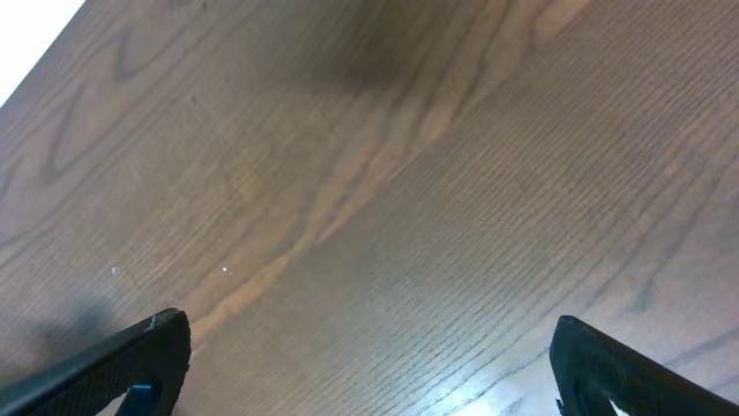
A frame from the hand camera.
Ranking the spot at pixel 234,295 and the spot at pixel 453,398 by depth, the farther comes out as the spot at pixel 234,295.
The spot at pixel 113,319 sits 0.361 m from the camera.
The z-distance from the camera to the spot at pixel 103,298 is 0.364 m.
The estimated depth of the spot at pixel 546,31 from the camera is 0.265 m.
